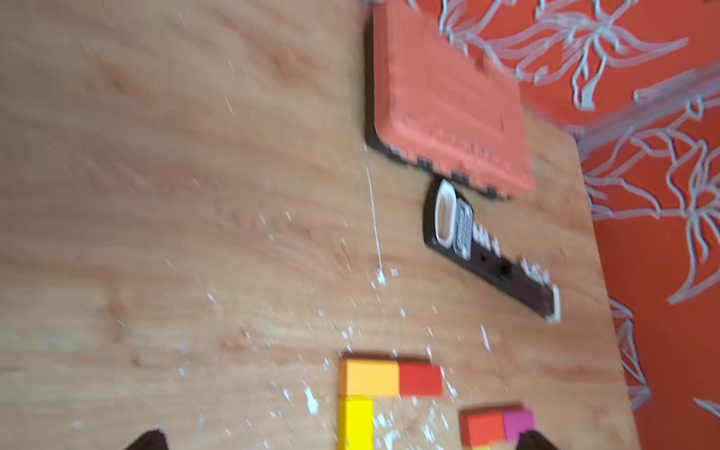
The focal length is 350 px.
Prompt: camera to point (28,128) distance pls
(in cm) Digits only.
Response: 23.8

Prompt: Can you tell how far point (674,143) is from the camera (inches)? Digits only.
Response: 28.7

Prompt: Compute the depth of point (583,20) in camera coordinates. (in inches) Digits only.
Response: 23.5

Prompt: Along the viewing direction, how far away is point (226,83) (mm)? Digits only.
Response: 344

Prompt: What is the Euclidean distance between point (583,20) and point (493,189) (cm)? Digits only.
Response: 31.4

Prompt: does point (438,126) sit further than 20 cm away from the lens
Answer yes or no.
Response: Yes.

